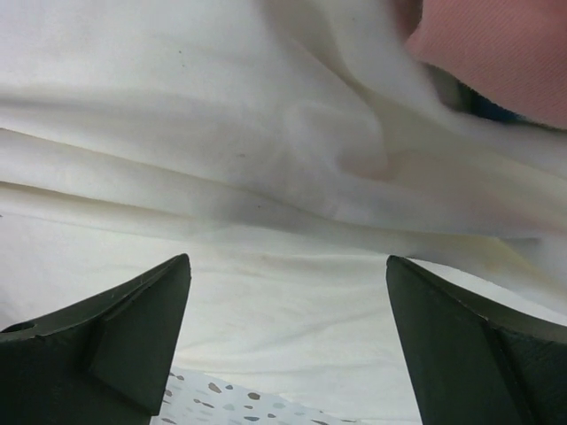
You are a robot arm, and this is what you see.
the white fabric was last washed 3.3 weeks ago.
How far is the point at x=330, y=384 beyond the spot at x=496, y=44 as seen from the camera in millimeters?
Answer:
Around 199 mm
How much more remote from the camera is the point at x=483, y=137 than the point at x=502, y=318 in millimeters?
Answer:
Around 28 mm
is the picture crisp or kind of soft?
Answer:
kind of soft and slightly blurry
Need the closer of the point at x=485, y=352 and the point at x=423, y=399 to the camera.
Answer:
The point at x=485, y=352
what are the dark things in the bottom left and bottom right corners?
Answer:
the gripper's fingers
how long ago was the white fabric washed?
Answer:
3.3 weeks ago
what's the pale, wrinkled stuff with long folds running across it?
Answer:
a piece of white cloth
